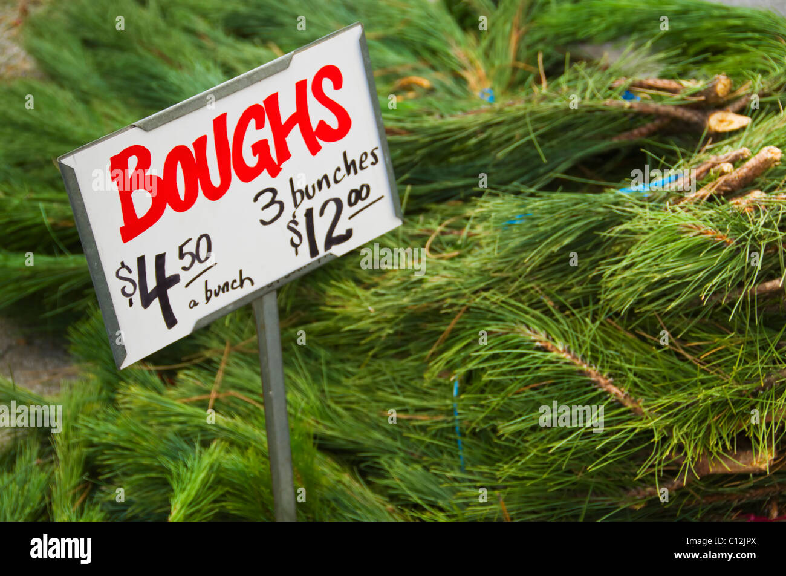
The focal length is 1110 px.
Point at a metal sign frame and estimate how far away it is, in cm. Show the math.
Position in the image: (178, 114)
Endpoints: (90, 274), (369, 62)
Size in pixels = √((369 − 90)² + (274 − 62)²) = 350 px
True size ≈ 28.5 cm
Depth = focal length × true size ÷ size in pixels = 1110 × 28.5 ÷ 350 = 90.4 cm
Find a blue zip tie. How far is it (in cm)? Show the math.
Position in the image: (456, 423)
Endpoints: (456, 377), (462, 471)
Size in pixels = √((462 − 456)² + (471 − 377)²) = 94 px
True size ≈ 9.6 cm
Depth = focal length × true size ÷ size in pixels = 1110 × 9.6 ÷ 94 = 113.4 cm
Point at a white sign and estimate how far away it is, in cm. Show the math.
Position in the image: (233, 193)
Endpoints: (94, 283), (375, 97)
Size in pixels = √((375 − 94)² + (283 − 97)²) = 337 px
True size ≈ 28.5 cm
Depth = focal length × true size ÷ size in pixels = 1110 × 28.5 ÷ 337 = 93.9 cm
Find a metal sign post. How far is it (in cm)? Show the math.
Position in the image: (275, 405)
Endpoints: (264, 295), (286, 520)
Size in pixels = √((286 − 264)² + (520 − 295)²) = 226 px
True size ≈ 20.0 cm
Depth = focal length × true size ÷ size in pixels = 1110 × 20.0 ÷ 226 = 98.2 cm
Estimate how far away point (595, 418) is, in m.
1.024
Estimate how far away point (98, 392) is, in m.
1.231
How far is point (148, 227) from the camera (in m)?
0.908
